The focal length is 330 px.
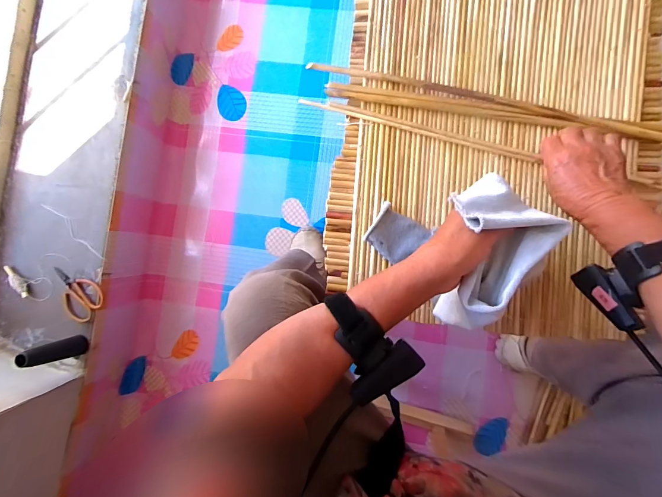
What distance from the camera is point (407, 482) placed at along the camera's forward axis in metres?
0.36

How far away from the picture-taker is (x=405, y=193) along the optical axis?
486mm

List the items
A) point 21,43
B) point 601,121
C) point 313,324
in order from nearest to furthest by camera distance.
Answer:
point 313,324 < point 601,121 < point 21,43

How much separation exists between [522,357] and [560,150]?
41.1 centimetres

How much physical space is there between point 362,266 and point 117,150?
0.51 metres

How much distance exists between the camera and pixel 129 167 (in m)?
0.64

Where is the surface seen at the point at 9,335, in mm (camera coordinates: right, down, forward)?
(-668, 180, 659)

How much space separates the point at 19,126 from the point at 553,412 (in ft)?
3.87

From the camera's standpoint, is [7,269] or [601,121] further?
[7,269]

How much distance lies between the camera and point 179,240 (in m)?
0.80

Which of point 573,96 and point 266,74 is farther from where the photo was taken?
point 266,74

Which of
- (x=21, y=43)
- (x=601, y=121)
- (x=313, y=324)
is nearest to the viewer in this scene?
(x=313, y=324)

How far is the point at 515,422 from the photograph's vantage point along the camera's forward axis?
730 millimetres

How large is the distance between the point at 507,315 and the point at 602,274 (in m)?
0.13

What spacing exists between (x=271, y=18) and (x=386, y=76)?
45.4cm

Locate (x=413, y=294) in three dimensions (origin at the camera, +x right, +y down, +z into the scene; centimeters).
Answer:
(7.2, 4.0, 30.1)

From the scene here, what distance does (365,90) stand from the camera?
1.573 ft

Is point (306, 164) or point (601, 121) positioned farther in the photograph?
point (306, 164)

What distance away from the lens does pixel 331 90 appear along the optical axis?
18.54 inches

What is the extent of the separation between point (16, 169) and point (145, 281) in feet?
1.05

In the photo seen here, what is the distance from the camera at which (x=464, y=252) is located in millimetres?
297

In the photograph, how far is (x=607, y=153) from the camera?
39.2cm

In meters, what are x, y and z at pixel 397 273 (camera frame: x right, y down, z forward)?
(0.058, 0.021, 0.300)
